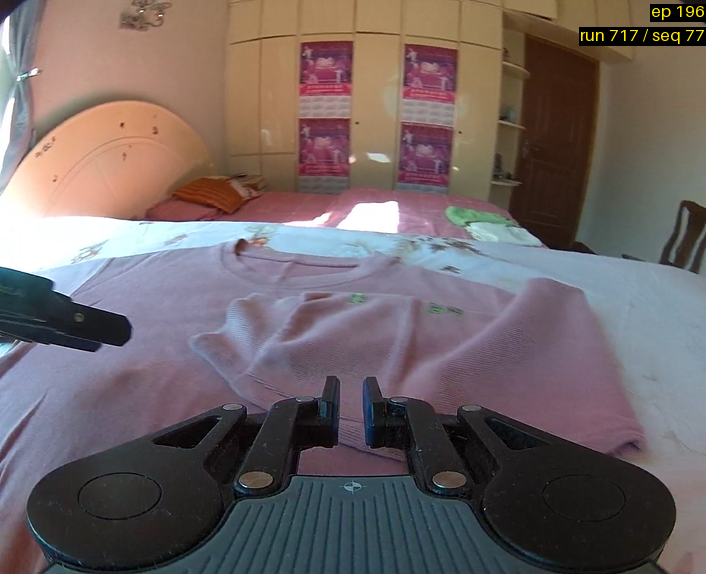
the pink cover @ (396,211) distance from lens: 1.459 metres
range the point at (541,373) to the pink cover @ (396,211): 1.344 metres
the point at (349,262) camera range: 0.349 metres
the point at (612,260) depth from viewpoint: 0.395 metres
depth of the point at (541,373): 0.204 metres
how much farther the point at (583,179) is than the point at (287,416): 2.380 metres
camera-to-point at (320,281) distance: 0.317 metres
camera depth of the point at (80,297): 0.278 metres
